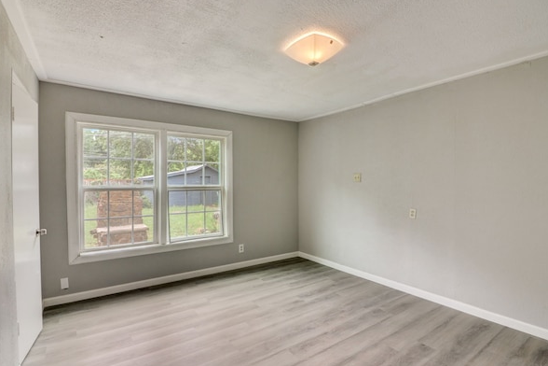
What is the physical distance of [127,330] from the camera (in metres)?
2.43

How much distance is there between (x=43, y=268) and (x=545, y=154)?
16.0 ft

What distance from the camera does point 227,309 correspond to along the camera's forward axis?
2861 millimetres

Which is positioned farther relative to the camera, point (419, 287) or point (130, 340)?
point (419, 287)

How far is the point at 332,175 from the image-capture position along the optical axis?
431cm

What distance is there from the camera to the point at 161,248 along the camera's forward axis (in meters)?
3.52

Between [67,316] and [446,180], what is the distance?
4.14 metres

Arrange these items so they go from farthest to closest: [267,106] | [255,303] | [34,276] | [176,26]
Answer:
[267,106], [255,303], [34,276], [176,26]

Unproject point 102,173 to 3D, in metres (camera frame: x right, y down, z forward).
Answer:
(-2.02, -0.11, 3.21)

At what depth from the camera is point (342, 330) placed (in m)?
2.49

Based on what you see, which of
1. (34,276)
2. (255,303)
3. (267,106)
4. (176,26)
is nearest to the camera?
(176,26)

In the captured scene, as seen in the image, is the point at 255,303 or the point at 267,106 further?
the point at 267,106

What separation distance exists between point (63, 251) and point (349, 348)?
3.04 m

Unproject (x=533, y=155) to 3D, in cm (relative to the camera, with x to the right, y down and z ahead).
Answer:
(225, -24, 243)

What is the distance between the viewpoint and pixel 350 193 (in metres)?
4.02

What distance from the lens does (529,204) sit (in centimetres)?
245

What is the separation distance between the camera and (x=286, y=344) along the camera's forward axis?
7.41ft

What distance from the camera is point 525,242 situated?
247 centimetres

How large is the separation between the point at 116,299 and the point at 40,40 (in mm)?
2583

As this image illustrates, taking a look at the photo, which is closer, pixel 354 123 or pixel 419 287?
pixel 419 287

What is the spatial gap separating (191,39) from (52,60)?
1355 mm

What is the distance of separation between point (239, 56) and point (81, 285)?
9.76 feet

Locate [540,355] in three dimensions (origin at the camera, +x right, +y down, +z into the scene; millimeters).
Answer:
(2051, 1327, 2129)
